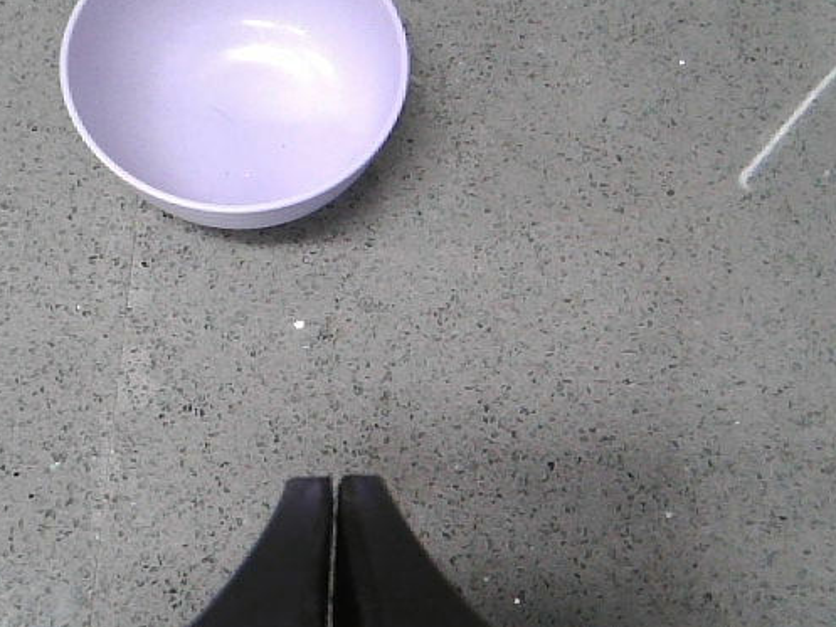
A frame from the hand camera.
What lateral and vertical jog brings the TCP onto the line toward the bowl at <234, 83> in meters? -> left 0.042; up 0.040
How far ahead, along the approach direction, is the bowl at <234, 83> from the gripper fingers in meters? Leave out the unit. -> 0.287
